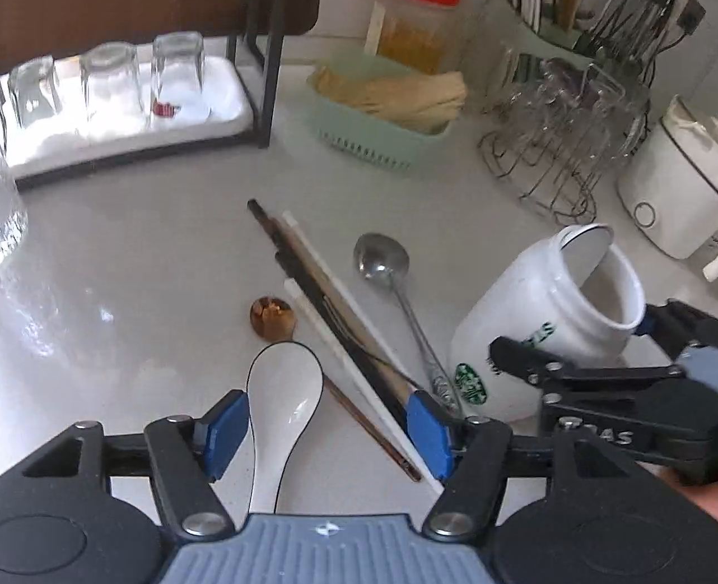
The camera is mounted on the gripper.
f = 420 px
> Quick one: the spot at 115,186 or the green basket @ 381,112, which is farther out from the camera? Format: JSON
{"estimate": "green basket @ 381,112"}
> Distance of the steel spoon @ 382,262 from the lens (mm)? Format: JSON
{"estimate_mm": 325}
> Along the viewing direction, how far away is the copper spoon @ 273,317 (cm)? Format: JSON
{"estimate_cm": 27}
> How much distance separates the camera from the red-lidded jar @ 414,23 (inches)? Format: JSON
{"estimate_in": 15}
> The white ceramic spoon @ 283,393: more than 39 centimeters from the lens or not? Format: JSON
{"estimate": false}
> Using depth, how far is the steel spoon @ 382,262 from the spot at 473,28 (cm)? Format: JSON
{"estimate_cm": 34}
